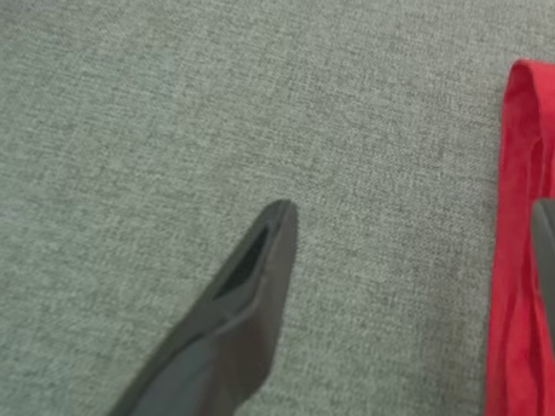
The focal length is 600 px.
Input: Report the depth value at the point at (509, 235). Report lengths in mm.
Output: roughly 139 millimetres
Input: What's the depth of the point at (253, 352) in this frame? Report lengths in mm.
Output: roughly 87 millimetres
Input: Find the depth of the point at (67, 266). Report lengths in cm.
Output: roughly 13.8 centimetres
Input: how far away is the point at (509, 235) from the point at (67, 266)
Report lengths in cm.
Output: roughly 10.0 centimetres
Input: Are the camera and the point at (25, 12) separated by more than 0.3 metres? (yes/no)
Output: no
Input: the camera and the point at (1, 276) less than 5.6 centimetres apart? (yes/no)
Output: no
